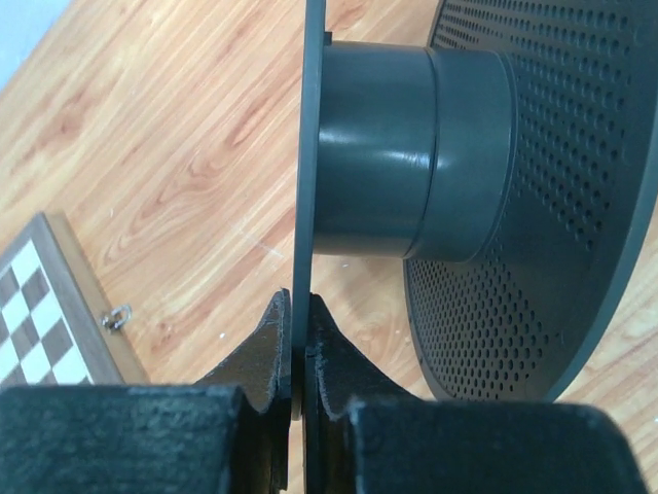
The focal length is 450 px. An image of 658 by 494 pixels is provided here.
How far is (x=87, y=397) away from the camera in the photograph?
3.4 cm

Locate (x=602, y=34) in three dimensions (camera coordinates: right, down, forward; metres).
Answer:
(0.069, -0.053, 0.115)

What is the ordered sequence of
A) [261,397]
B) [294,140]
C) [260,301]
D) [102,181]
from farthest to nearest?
1. [102,181]
2. [294,140]
3. [260,301]
4. [261,397]

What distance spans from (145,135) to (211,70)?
0.285ft

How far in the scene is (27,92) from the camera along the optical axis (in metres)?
0.507

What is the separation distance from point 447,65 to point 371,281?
15.9 cm

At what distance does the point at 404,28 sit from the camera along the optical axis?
32.9cm

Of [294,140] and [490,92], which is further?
[294,140]

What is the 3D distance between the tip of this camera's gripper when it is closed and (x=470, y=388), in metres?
0.069

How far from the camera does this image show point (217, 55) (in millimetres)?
397

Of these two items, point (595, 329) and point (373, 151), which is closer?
point (595, 329)

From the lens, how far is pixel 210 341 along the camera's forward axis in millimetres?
328

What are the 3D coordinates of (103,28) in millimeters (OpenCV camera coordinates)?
(-250, -242, 476)

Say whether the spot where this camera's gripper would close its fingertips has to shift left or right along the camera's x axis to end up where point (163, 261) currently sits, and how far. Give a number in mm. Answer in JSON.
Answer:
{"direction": "left", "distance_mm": 128}

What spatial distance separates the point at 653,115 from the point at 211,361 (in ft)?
0.975

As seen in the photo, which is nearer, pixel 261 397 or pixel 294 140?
pixel 261 397

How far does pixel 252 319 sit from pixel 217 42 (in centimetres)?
25.6

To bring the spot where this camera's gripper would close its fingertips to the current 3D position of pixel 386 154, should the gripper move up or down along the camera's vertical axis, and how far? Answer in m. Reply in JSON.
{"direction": "up", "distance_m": 0.050}

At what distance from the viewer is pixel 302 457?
0.088m

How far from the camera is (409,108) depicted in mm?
155

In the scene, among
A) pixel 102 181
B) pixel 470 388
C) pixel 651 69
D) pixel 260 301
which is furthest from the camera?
pixel 102 181

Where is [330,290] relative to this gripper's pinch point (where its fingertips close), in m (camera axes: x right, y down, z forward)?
(0.011, 0.011, 0.153)

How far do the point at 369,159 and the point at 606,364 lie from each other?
6.97 inches

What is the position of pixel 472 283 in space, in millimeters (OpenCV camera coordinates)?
(54, 14, 170)

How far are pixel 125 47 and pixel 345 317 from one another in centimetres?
37.4

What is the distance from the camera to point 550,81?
0.444ft

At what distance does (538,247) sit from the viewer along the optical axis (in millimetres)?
134
